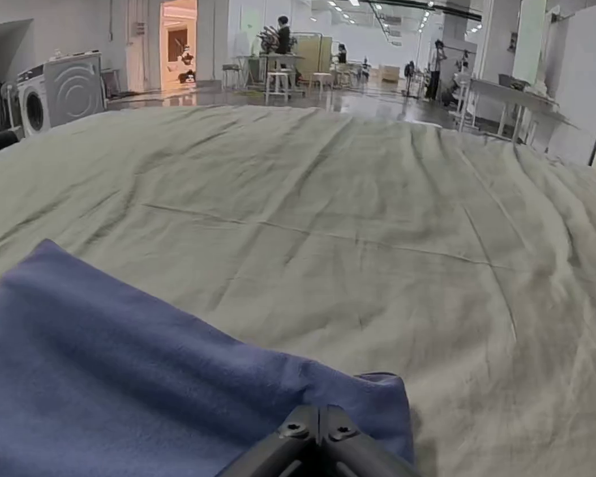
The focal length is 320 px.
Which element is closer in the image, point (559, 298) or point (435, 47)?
point (559, 298)

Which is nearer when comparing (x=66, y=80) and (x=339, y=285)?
(x=339, y=285)

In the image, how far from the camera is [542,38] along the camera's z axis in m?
2.443

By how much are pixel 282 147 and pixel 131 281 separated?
364 mm

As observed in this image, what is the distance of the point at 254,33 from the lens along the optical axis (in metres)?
6.518

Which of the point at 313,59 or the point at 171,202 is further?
the point at 313,59

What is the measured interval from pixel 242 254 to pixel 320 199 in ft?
0.413

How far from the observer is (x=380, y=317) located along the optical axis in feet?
0.633

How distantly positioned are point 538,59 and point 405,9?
434.7cm

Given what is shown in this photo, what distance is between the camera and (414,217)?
0.318 m

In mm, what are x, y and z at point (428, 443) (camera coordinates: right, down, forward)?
(60, 94, 120)

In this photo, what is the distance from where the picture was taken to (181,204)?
0.319 meters

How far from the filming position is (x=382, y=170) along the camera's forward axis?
1.448 ft

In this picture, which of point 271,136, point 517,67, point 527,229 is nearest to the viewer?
point 527,229

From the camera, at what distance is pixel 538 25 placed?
2472 millimetres

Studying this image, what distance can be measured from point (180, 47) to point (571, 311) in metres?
8.301

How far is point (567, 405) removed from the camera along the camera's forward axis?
0.411 feet

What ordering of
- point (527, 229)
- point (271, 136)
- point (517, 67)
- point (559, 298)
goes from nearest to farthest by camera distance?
1. point (559, 298)
2. point (527, 229)
3. point (271, 136)
4. point (517, 67)

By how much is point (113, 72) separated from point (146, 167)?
774.8 cm

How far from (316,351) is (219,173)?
0.296 metres

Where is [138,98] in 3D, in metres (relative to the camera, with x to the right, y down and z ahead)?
(-3.273, -2.907, 5.739)

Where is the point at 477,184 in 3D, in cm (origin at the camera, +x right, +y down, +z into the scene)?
(26.8, -8.6, 43.0)

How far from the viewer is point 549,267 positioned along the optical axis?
0.249m
